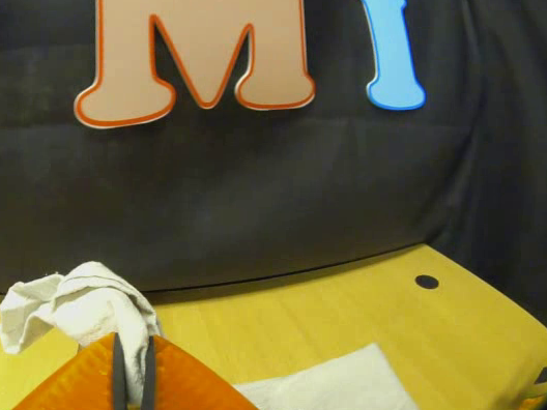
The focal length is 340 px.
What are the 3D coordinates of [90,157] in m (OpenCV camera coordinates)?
(-0.188, -0.057, 0.304)

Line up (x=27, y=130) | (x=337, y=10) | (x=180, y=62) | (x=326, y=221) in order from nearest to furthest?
(x=27, y=130)
(x=180, y=62)
(x=337, y=10)
(x=326, y=221)

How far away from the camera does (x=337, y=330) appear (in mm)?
460

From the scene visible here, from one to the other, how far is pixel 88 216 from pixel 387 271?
557 mm

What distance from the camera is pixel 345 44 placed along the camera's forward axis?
439 mm

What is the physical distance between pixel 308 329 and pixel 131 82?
16.97 inches

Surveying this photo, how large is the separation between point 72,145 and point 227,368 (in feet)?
1.147

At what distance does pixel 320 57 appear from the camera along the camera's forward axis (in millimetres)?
419

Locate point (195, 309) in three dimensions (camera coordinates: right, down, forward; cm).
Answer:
(-11.0, 18.2, 47.9)

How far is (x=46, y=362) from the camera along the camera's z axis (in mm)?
299

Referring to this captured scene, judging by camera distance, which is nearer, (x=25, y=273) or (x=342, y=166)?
(x=25, y=273)

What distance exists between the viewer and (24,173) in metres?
0.272

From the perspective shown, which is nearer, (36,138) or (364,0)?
(36,138)

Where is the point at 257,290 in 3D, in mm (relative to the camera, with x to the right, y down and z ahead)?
(-20, 162, 549)

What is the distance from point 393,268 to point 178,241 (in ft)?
1.481

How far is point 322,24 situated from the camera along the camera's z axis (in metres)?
0.402

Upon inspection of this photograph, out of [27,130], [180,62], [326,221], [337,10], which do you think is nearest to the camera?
[27,130]

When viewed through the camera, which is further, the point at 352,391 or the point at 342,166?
the point at 342,166

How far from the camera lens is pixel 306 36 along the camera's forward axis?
1.284 feet

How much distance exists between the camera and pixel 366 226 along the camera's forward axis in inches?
23.21

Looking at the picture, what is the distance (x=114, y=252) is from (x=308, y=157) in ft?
0.978

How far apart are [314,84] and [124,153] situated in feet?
0.891

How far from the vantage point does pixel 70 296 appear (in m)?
0.140
